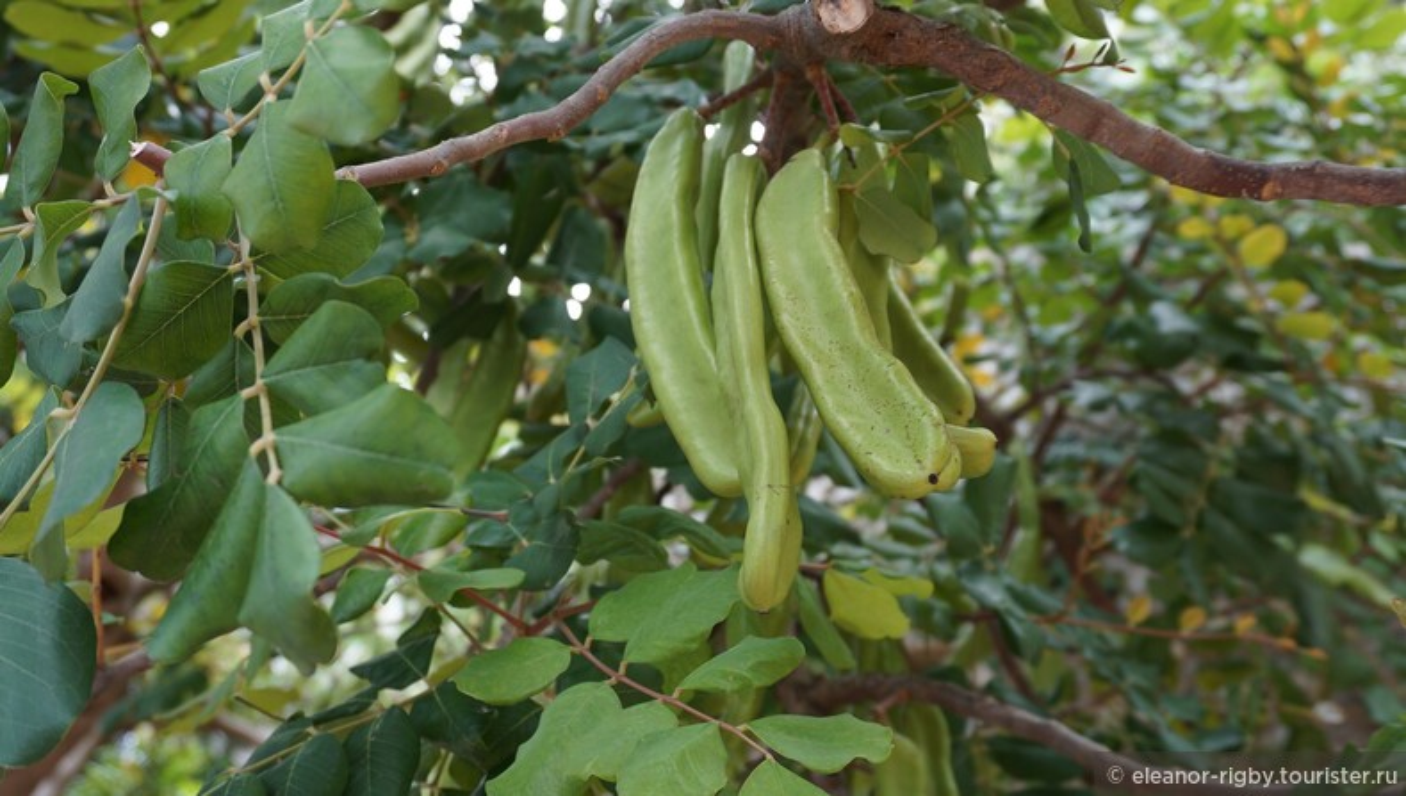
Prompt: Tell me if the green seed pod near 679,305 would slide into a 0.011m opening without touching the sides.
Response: no

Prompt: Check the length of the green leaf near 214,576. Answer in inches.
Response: 2.2in

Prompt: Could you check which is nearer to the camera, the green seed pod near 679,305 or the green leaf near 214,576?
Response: the green leaf

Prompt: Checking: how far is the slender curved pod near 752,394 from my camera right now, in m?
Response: 0.585m

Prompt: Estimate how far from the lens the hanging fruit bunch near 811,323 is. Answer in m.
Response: 0.591m

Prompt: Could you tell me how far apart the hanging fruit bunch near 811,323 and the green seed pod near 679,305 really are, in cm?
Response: 5.5cm

